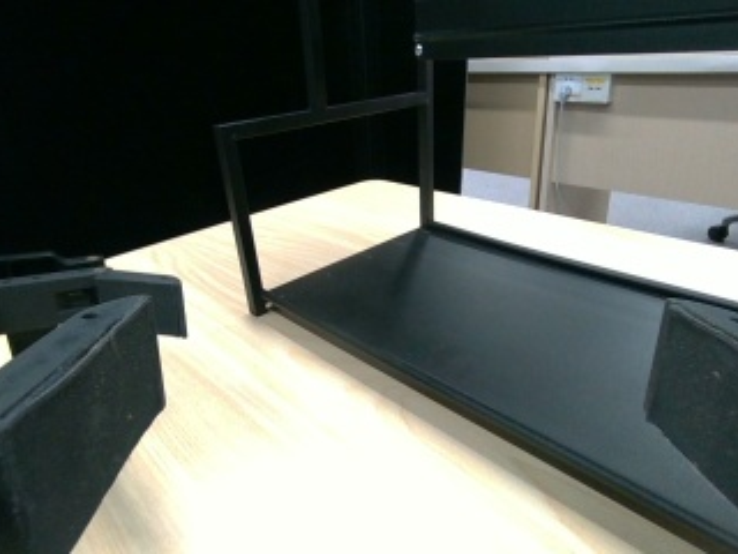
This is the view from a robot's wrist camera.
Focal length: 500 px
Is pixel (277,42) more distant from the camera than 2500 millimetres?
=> no
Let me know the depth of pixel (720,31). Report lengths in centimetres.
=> about 26.7 centimetres
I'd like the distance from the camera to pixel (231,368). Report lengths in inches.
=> about 12.6 inches
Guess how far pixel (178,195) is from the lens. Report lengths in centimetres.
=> about 117.6 centimetres
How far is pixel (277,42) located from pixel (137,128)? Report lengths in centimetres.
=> about 43.6 centimetres
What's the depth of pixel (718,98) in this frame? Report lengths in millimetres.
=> about 1331 millimetres
